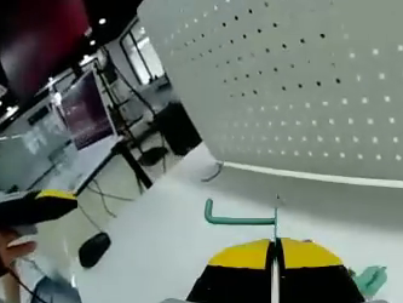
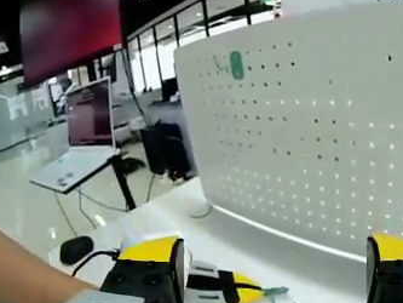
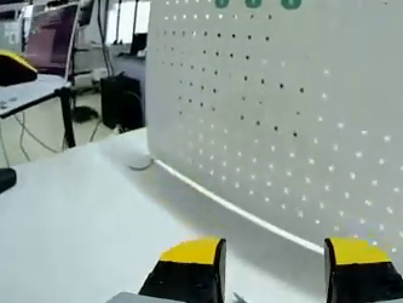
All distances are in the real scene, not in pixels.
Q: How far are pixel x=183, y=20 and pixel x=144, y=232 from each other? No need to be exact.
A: 0.32 m or so.
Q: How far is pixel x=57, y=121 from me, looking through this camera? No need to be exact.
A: Estimated at 2.99 m.
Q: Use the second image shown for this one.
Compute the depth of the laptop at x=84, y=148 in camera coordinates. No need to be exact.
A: 0.92 m or so.
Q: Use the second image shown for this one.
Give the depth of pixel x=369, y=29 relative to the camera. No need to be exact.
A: Roughly 0.20 m from the viewpoint.
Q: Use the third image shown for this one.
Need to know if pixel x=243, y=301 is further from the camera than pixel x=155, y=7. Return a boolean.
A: false
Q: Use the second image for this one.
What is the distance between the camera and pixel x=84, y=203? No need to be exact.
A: It's about 2.73 m away.
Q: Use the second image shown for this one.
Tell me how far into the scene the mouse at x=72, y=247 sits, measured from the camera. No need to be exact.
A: Somewhere near 0.52 m.
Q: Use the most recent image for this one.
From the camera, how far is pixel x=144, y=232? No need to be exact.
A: 0.35 m from the camera.
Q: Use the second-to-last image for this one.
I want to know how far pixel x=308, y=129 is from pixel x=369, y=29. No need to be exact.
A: Best guess: 0.15 m.
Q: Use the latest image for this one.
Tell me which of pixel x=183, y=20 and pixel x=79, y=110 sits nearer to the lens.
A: Pixel x=183, y=20 is closest.
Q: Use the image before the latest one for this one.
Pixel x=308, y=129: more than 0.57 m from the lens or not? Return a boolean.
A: false
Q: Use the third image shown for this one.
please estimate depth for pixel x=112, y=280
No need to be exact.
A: 0.27 m or so.
